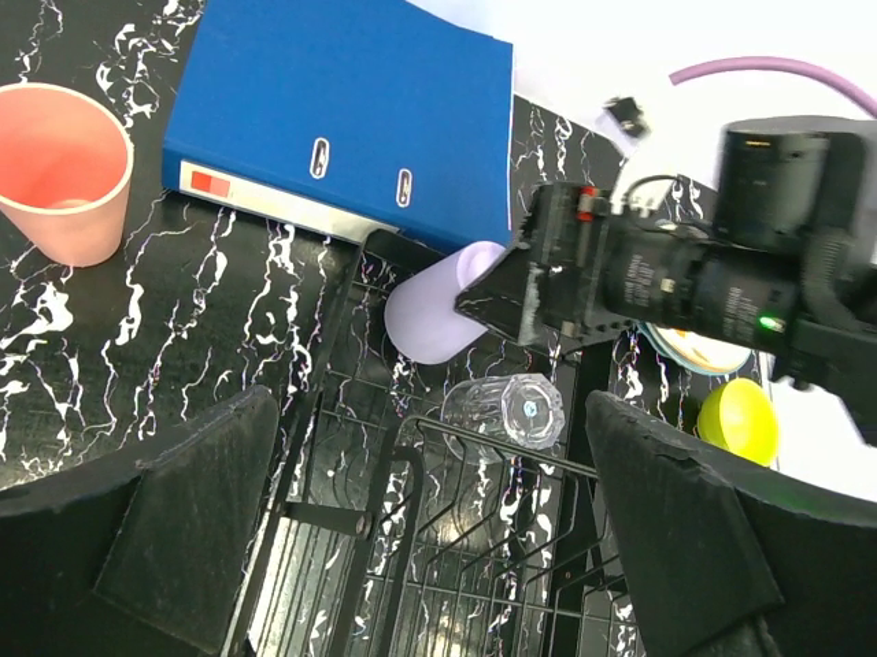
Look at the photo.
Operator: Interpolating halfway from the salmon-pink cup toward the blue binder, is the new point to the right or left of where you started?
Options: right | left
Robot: right
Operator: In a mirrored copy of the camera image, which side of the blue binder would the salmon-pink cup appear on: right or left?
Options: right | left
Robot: right
